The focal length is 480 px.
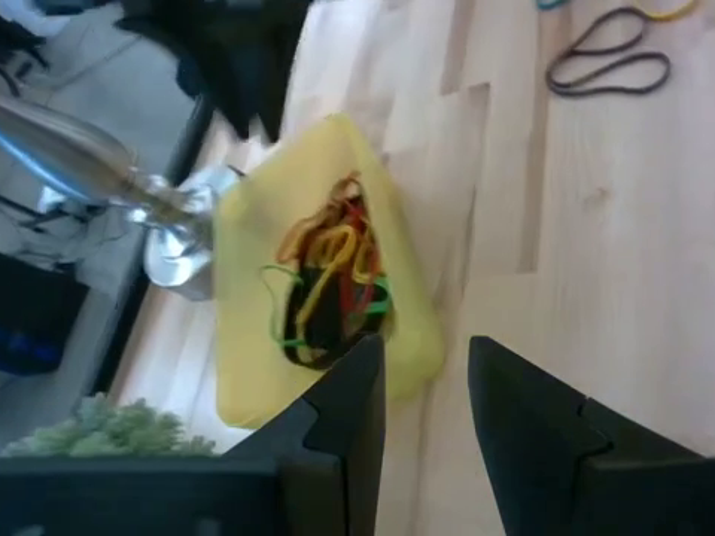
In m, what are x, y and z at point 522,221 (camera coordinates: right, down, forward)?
(0.099, -0.028, 0.285)

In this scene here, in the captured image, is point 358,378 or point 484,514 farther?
point 484,514

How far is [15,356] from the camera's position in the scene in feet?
7.695

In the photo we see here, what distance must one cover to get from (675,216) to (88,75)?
189.54 inches

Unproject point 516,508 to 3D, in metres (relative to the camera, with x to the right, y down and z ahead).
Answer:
(0.026, 0.039, 0.077)

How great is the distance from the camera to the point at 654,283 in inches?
8.93

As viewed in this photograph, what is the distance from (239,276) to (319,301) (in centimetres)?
6.9

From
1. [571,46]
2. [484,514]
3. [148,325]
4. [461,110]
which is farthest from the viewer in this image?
[148,325]

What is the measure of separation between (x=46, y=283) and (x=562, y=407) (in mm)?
2911

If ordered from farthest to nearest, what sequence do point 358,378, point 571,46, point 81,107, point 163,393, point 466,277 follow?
point 81,107, point 163,393, point 571,46, point 466,277, point 358,378

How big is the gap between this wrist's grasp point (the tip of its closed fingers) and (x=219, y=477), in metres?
0.078

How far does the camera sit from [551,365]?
241mm

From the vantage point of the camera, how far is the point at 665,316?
0.717 ft

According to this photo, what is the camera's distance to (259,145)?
49.9 cm

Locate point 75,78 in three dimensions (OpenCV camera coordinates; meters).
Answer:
(-2.410, -1.624, 4.245)

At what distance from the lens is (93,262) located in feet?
8.927

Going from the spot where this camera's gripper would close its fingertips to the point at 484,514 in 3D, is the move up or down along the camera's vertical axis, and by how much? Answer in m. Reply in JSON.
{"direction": "down", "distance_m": 0.101}

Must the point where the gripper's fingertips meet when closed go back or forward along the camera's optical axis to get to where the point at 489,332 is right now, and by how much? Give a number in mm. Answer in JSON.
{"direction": "forward", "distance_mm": 160}

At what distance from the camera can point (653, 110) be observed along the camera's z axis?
0.865 feet

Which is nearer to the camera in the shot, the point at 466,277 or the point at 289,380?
the point at 466,277

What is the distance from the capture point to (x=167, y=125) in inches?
111.33

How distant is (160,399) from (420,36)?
15.32 inches

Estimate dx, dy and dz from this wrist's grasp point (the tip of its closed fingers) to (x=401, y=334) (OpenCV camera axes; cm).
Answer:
(0.5, 1.2, 12.1)

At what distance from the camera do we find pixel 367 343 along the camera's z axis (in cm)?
10.2

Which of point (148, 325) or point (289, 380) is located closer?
point (289, 380)

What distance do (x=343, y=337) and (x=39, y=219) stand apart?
12.034ft

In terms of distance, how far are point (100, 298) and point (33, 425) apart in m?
0.655
